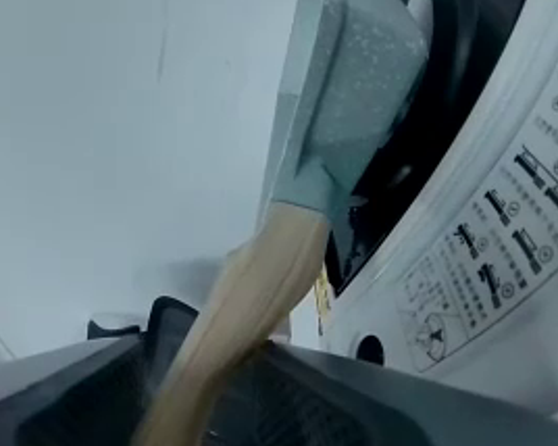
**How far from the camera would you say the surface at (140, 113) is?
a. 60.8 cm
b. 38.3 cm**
a

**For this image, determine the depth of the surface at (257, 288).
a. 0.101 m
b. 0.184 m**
a

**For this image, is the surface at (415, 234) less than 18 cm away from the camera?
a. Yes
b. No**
a

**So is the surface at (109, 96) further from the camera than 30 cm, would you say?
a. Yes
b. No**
a

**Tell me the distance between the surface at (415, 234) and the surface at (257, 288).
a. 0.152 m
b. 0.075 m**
b

